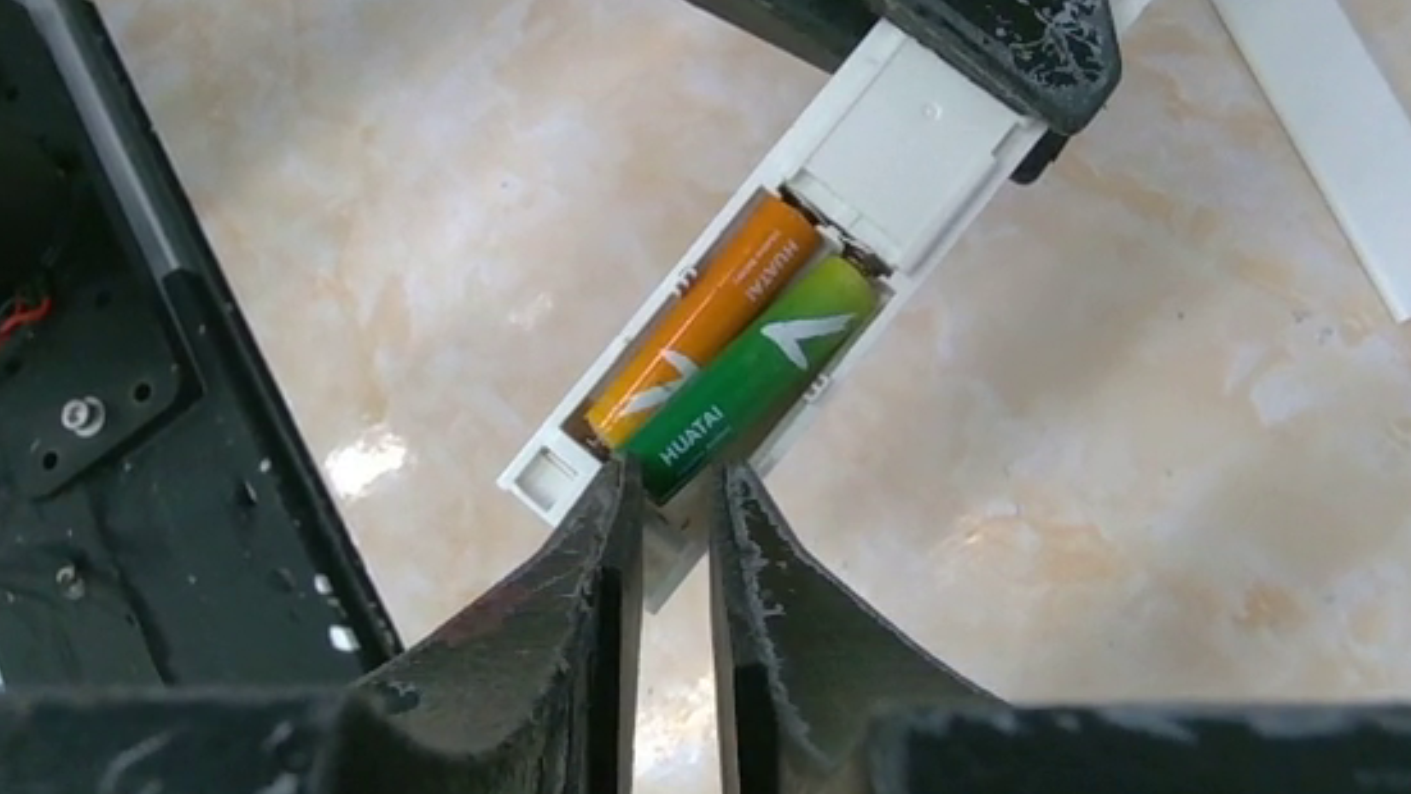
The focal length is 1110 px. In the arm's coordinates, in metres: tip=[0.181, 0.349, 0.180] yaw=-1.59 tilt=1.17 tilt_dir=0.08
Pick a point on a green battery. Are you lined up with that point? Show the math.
Green battery: pixel (764, 370)
Spot straight below the gripper: (683, 483)
Offset right in the picture ≈ 0.012 m
Offset up in the picture ≈ 0.015 m
Picture right, in the arm's axes = (cos(yaw), sin(yaw)) = (cos(-1.59), sin(-1.59)) = (-0.019, -1.000)
Picture up, in the arm's axes = (-sin(yaw), cos(yaw)) = (1.000, -0.019)
Move = offset right × picture right + offset up × picture up = 0.012 × (-0.019, -1.000) + 0.015 × (1.000, -0.019) = (0.015, -0.012) m
New position = tip + move = (0.181, 0.349) + (0.015, -0.012) = (0.196, 0.337) m
Length of the move = √(0.015² + (-0.012)²) = 0.019 m
Lined up (within 0.02 m)? 0.019 < 0.02, so yes
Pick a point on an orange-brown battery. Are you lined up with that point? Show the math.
Orange-brown battery: pixel (749, 270)
Spot straight below the gripper: (683, 483)
Offset right in the picture ≈ 0.010 m
Offset up in the picture ≈ 0.029 m
Picture right, in the arm's axes = (cos(yaw), sin(yaw)) = (cos(-1.59), sin(-1.59)) = (-0.019, -1.000)
Picture up, in the arm's axes = (-sin(yaw), cos(yaw)) = (1.000, -0.019)
Move = offset right × picture right + offset up × picture up = 0.010 × (-0.019, -1.000) + 0.029 × (1.000, -0.019) = (0.029, -0.011) m
New position = tip + move = (0.181, 0.349) + (0.029, -0.011) = (0.210, 0.338) m
Length of the move = √(0.029² + (-0.011)²) = 0.031 m
Lined up (within 0.02 m)? 0.031 ≥ 0.02, so no
